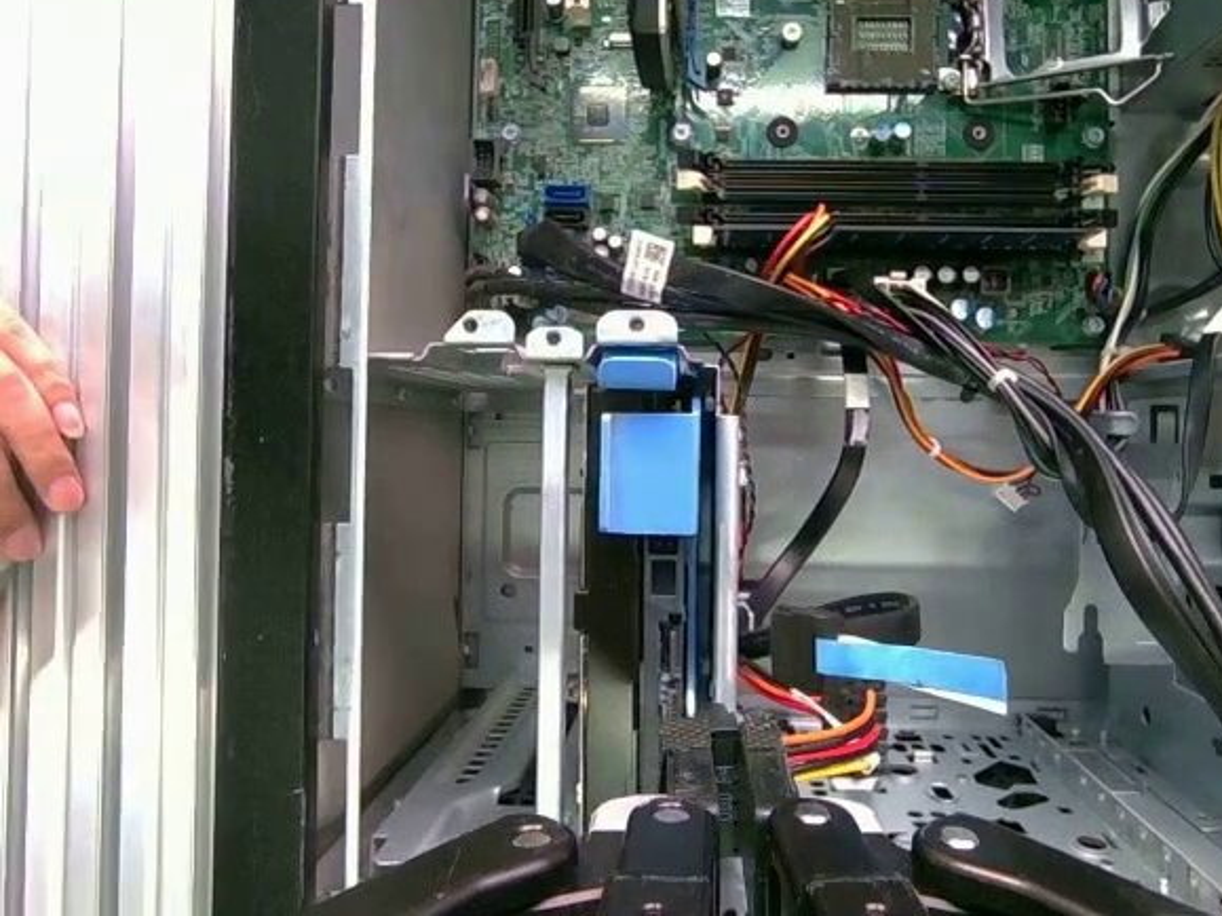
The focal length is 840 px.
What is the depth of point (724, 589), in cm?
18.9
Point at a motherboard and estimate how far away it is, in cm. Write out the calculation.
Location: (705, 70)
Endpoints: (475, 124), (1111, 124)
Size in the image = 1111 - 475 = 636 px
Real size: about 24.3 cm
Depth = focal length * real size / size in the image = 840 * 24.3 / 636 = 32.1 cm
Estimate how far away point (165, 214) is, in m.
0.346
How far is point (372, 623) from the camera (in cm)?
22.7
